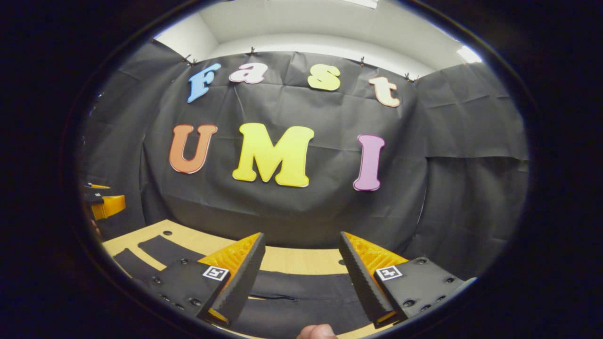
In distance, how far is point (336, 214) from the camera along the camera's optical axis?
0.68 meters

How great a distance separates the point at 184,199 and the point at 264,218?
0.42 metres

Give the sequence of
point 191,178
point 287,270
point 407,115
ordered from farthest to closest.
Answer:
point 407,115
point 191,178
point 287,270

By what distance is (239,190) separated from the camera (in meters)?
0.62

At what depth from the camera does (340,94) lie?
2.205ft

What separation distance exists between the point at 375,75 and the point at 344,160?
72.2 cm

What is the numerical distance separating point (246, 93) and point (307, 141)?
1.385 ft

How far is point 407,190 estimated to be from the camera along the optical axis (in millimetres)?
718

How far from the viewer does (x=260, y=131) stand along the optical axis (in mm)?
628

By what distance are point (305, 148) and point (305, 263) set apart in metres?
0.57

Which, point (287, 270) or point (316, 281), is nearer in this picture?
point (316, 281)

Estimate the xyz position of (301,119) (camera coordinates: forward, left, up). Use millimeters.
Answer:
(646, 6, 275)

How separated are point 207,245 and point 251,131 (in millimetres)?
636

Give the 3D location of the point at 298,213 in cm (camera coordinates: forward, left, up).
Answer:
(64.8, 1.6, -20.0)

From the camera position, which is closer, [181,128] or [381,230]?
[181,128]

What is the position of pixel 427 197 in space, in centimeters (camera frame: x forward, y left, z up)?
(68.1, -76.9, -17.3)

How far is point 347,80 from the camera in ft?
2.26

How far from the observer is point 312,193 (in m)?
0.65

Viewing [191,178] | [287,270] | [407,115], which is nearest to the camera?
[287,270]

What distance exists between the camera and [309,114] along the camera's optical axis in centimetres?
64.9

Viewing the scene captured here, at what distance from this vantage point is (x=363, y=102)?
68.7cm

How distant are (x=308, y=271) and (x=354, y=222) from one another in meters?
0.36

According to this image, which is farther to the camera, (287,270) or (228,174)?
(228,174)
